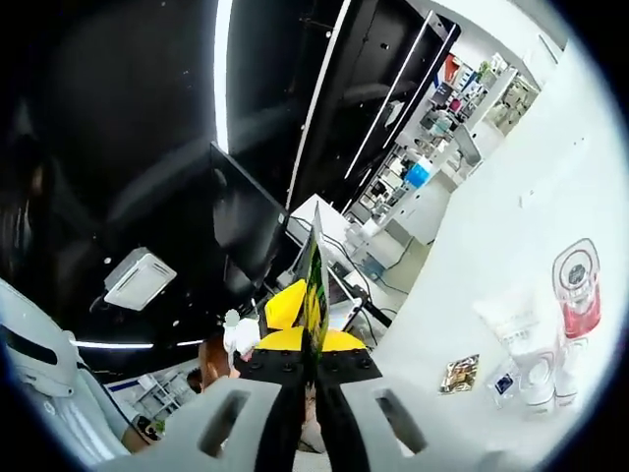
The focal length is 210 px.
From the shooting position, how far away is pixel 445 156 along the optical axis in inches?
83.36

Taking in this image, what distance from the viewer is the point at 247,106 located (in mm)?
1953

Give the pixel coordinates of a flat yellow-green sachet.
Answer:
(314, 285)

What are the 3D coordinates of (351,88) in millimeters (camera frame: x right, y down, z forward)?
(656, -2488, 2800)

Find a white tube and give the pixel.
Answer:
(510, 326)

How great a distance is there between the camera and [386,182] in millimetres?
5390

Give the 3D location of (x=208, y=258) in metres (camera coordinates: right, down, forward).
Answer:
(-1.731, 0.374, 3.153)

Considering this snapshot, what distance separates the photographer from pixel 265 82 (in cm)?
184.1

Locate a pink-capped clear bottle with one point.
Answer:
(576,282)

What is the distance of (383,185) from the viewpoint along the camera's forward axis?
5441mm

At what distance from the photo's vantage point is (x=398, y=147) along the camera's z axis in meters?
5.28

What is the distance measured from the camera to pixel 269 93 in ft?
6.62

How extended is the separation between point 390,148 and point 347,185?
175.8 cm

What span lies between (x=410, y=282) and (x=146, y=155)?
10.732 ft

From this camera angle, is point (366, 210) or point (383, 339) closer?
point (383, 339)

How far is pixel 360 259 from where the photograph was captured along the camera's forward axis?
4020 mm

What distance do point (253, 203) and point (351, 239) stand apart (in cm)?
363.0

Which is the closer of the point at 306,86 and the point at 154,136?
the point at 154,136

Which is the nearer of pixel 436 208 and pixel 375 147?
pixel 436 208

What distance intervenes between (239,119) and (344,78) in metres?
1.79
